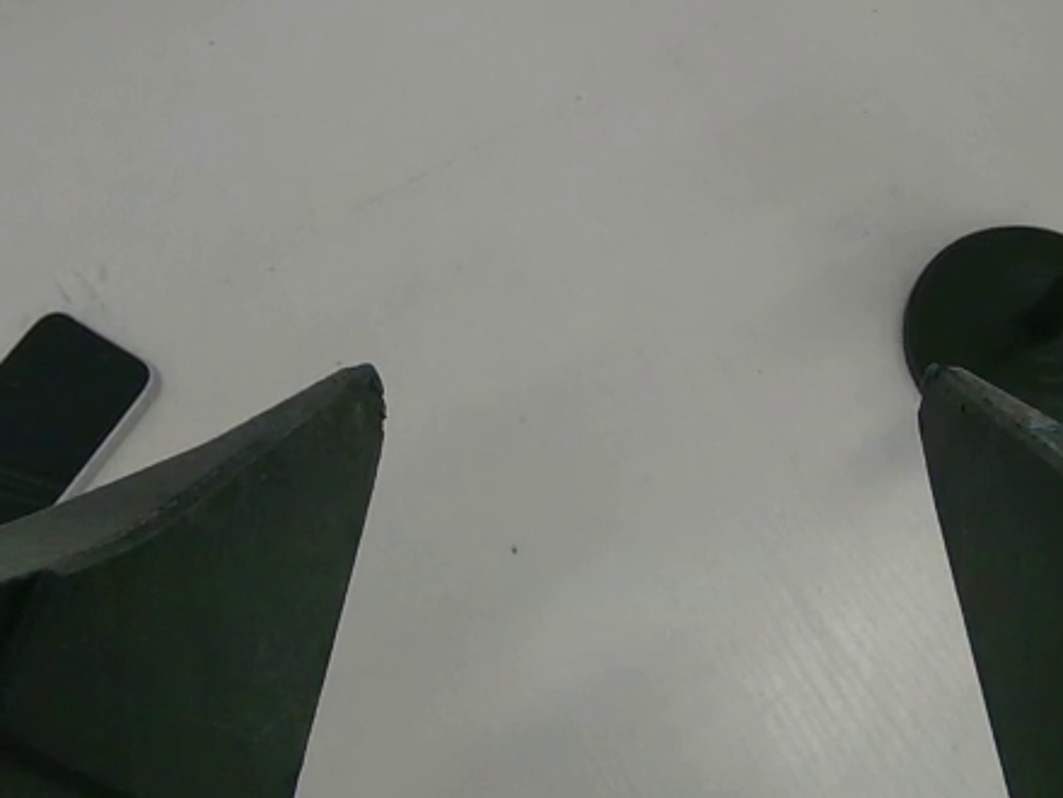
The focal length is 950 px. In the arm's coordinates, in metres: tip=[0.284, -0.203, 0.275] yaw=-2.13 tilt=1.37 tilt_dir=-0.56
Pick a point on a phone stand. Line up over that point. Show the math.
Phone stand: pixel (1032, 310)
Going straight down, the gripper lands at: (669, 623)
Gap right in the image ≈ 0.159 m
Gap up in the image ≈ 0.125 m
Image right, in the arm's axes = (cos(yaw), sin(yaw)) = (cos(-2.13), sin(-2.13)) = (-0.531, -0.848)
Image up, in the arm's axes = (-sin(yaw), cos(yaw)) = (0.848, -0.531)
Move = gap right × image right + gap up × image up = 0.159 × (-0.531, -0.848) + 0.125 × (0.848, -0.531) = (0.022, -0.201) m
Goal = tip + move = (0.284, -0.203) + (0.022, -0.201) = (0.306, -0.404) m
Distance to move = √(0.022² + (-0.201)²) = 0.202 m
Already lined up (within 0.02 m)? 0.202 ≥ 0.02, so no
